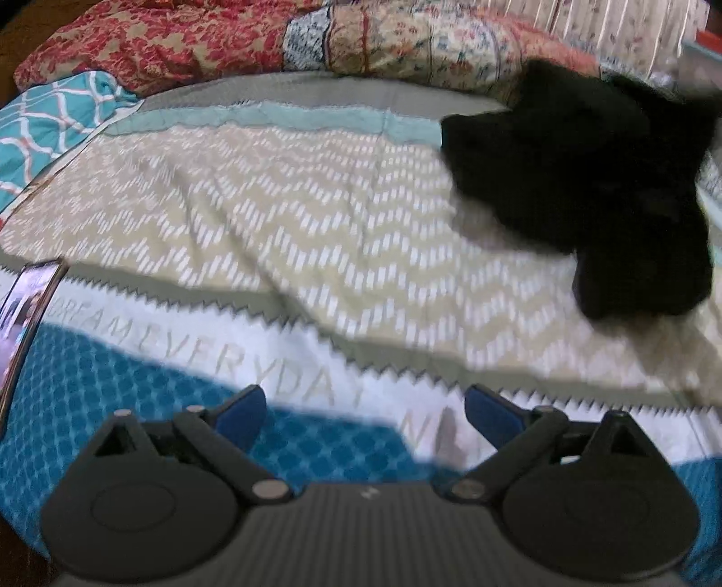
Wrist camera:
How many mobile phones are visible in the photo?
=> One.
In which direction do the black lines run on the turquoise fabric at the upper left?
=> The lines are white, not black.
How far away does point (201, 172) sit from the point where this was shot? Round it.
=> 23 cm
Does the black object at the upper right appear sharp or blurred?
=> It appears blurred.
